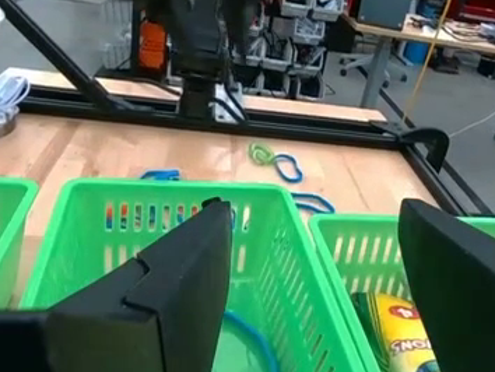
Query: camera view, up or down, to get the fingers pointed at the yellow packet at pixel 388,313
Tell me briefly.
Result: Down in the wrist-cam view.
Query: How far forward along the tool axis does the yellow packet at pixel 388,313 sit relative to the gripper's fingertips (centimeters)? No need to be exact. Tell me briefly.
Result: Something like 7 centimeters.
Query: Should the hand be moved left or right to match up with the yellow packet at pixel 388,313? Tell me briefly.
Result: That's right.
